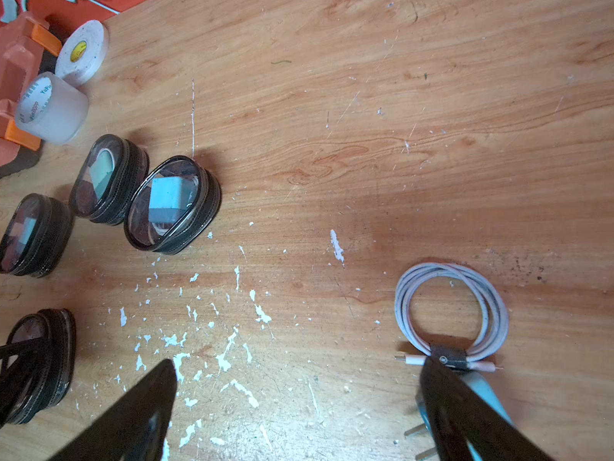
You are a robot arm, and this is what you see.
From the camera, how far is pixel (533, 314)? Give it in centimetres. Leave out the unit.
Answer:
18.0
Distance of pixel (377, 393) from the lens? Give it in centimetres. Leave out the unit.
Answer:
19.8
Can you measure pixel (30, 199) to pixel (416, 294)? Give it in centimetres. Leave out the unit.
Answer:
49.5
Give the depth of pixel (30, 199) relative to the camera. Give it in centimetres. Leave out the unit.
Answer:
34.3
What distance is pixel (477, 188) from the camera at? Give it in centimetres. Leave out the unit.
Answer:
20.7
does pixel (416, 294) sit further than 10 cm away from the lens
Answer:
yes
